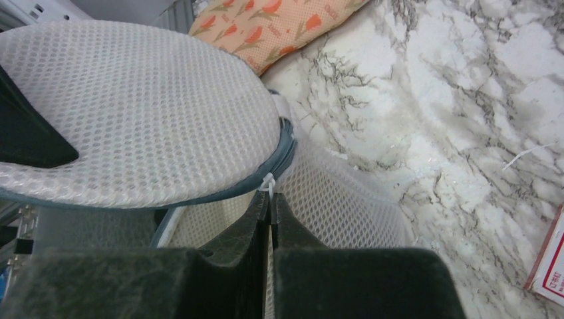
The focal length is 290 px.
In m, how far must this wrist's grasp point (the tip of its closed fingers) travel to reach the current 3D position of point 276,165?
0.017

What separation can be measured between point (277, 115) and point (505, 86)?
0.221 meters

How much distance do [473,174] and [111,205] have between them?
10.46 inches

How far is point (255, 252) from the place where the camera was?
0.073 meters

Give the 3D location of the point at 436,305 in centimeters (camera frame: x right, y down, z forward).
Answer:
(1.6, 1.5, 3.0)

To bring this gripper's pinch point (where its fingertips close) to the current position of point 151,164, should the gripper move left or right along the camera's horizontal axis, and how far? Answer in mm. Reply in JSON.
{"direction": "left", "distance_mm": 51}

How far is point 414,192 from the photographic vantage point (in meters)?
0.264

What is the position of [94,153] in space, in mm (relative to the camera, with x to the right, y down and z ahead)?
(-78, -3, 117)

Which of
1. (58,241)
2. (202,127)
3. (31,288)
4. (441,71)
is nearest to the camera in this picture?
(31,288)

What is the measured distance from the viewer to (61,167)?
4.28 inches

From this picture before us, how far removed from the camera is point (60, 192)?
104mm

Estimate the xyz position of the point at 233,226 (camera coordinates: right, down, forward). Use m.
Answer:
(-0.017, 0.022, 0.097)

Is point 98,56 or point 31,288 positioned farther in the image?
point 98,56

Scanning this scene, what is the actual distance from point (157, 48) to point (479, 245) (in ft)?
0.895

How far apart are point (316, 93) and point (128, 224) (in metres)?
0.360

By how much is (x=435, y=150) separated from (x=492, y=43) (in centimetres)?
11.7

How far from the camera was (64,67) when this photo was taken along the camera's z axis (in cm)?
13.4

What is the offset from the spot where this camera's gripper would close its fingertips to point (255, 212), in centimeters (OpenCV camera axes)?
(-0.4, 0.1, -3.8)

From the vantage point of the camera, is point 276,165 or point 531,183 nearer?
point 276,165

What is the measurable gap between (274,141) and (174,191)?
0.193ft

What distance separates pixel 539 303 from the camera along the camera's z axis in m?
0.200

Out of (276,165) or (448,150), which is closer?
(276,165)

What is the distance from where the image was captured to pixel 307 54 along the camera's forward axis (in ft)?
1.259

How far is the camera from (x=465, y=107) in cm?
26.5

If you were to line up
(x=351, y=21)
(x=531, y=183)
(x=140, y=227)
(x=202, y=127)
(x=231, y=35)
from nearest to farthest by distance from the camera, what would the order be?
1. (x=202, y=127)
2. (x=531, y=183)
3. (x=351, y=21)
4. (x=231, y=35)
5. (x=140, y=227)

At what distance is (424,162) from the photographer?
268mm

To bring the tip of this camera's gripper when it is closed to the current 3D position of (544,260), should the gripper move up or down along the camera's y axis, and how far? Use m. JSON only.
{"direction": "down", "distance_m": 0.049}
